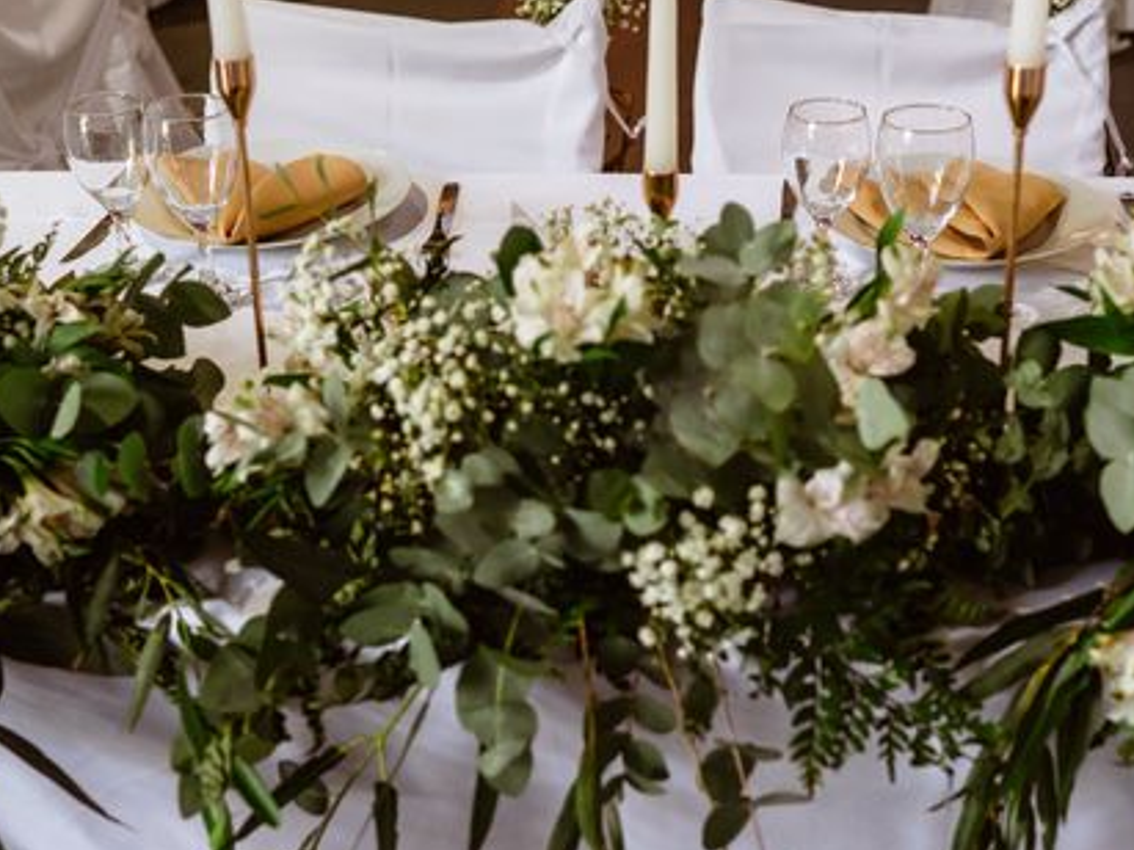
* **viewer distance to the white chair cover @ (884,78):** 303 cm
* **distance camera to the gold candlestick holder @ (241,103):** 202 cm
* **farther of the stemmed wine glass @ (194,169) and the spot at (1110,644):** the stemmed wine glass @ (194,169)
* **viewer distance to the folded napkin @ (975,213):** 245 cm
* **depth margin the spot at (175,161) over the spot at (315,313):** 33 cm
